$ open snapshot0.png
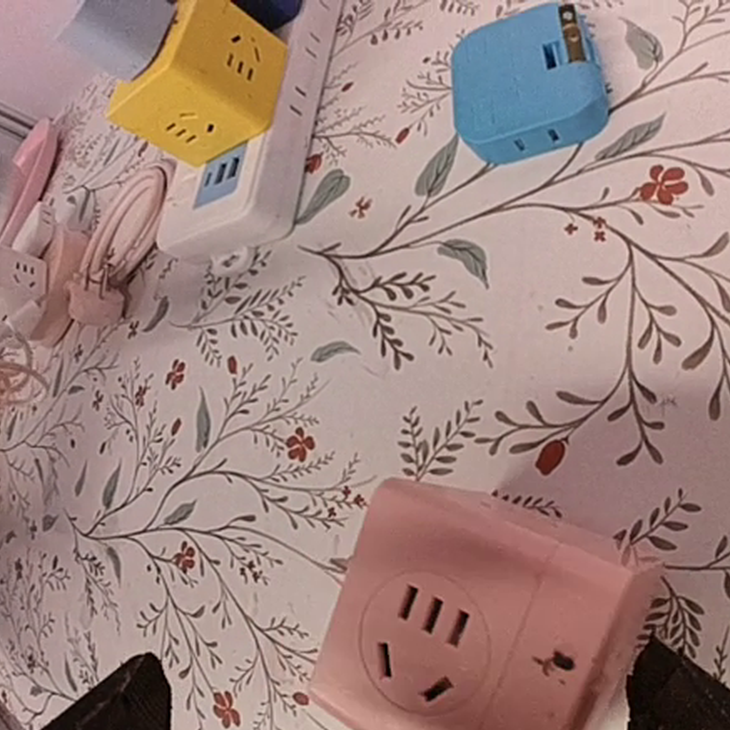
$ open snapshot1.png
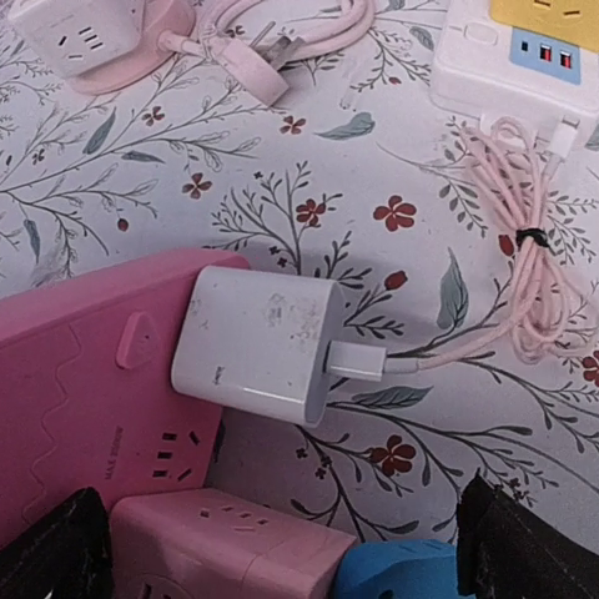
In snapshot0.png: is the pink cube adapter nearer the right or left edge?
right
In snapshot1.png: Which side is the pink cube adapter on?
left
